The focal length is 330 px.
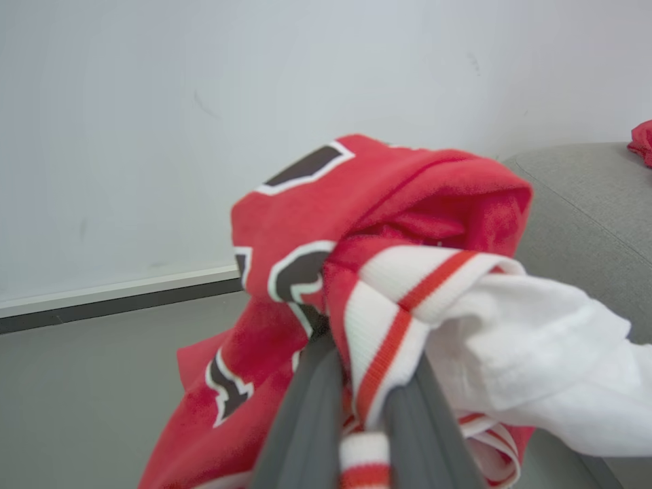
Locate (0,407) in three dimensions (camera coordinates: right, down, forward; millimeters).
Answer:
(-501, 250, 511)

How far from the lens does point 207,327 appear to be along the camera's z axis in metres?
0.643

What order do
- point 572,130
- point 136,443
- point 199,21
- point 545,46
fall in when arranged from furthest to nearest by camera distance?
point 572,130
point 545,46
point 136,443
point 199,21

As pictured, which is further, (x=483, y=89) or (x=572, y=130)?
(x=572, y=130)

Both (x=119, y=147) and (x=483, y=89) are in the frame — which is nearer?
(x=119, y=147)

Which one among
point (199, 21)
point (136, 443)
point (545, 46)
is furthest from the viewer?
point (545, 46)

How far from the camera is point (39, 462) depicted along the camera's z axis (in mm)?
456

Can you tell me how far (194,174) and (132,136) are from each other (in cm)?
9.3

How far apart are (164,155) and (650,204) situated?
2.194 ft

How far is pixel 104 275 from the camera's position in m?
0.605

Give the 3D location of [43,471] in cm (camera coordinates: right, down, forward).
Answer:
(-38.8, 31.0, 44.8)

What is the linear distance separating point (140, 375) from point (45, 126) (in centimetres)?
39.0

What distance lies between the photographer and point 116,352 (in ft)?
1.944

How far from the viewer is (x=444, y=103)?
0.578m

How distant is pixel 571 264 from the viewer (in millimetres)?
406

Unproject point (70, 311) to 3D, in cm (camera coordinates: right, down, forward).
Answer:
(-46.5, 12.2, 62.4)

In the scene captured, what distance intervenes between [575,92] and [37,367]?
112.1 cm

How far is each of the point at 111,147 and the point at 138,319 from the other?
32.9cm

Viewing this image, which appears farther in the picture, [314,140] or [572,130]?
[572,130]

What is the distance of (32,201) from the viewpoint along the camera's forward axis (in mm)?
495

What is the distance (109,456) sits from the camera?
46.6 centimetres

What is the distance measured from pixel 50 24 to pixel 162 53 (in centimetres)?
11.4

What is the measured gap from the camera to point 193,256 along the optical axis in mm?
633
